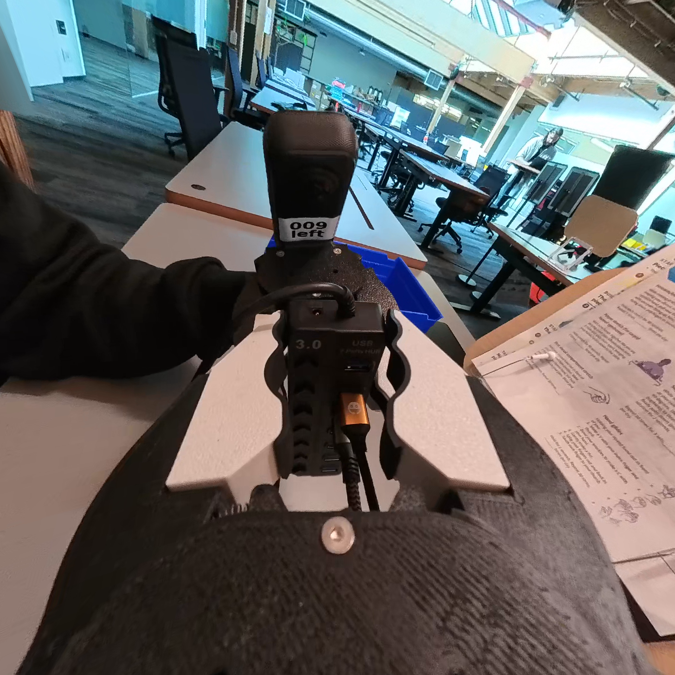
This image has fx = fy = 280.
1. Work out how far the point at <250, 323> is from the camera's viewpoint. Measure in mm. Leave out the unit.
167
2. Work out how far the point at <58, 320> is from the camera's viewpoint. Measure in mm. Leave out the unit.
278
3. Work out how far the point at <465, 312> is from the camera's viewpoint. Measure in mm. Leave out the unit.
2574
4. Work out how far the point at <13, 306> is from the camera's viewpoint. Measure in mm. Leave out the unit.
257
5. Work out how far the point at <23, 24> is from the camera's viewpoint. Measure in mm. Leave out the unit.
2829
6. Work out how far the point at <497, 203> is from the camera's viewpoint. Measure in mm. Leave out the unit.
4863
